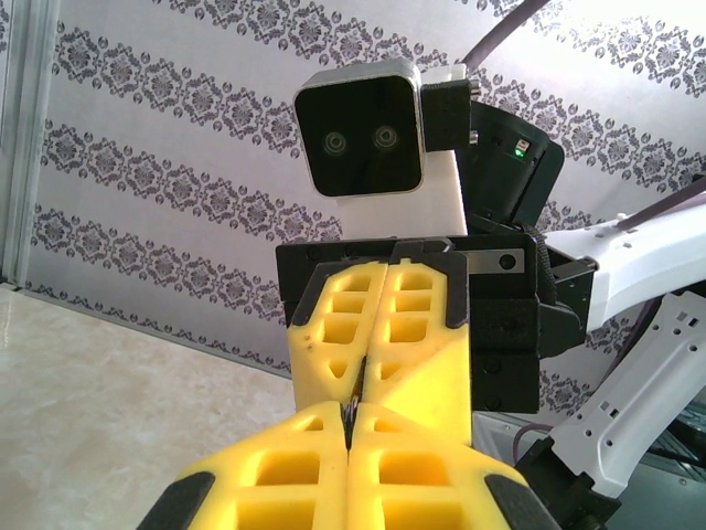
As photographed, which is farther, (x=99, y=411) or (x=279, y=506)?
(x=99, y=411)

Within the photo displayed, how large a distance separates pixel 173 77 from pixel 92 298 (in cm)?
38.3

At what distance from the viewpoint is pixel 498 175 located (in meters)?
0.22

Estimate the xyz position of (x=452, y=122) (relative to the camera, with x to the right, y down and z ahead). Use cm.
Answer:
(3.8, -5.1, 15.2)

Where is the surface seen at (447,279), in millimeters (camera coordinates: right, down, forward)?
(31, 3, 133)

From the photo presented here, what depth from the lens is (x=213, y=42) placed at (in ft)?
1.96

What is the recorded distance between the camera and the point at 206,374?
0.60 m

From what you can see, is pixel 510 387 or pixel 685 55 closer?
pixel 510 387

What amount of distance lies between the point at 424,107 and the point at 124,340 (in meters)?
0.59

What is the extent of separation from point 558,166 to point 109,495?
0.45 meters

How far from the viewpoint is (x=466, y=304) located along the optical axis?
12.0cm

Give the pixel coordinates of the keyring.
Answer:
(352, 414)

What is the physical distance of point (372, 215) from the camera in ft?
0.58

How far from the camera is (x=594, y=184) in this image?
0.65 meters

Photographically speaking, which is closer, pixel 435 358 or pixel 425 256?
pixel 435 358

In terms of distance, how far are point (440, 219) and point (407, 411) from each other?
0.09 m

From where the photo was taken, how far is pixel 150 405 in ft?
1.67

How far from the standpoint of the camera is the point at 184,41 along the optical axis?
598 mm
